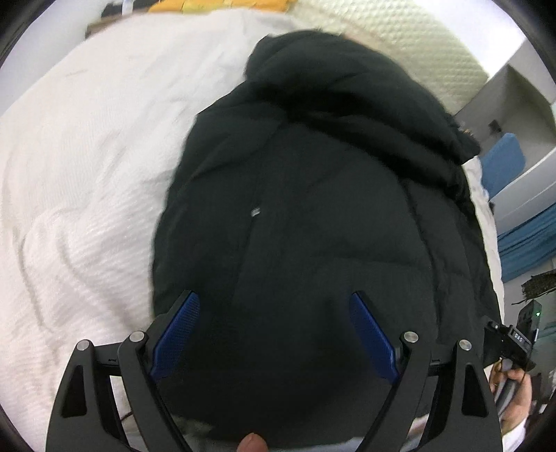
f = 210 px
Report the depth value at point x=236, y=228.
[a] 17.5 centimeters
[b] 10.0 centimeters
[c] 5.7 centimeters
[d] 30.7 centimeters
a
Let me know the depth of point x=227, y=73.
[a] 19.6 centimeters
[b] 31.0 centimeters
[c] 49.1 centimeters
b
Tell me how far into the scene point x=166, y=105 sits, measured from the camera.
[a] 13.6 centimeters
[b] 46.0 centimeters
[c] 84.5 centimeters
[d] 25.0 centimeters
d
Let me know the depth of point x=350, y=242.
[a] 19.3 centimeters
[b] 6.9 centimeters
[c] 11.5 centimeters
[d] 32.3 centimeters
a
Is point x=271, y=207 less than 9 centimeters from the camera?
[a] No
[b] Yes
a
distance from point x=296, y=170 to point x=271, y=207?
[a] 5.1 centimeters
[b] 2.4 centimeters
a
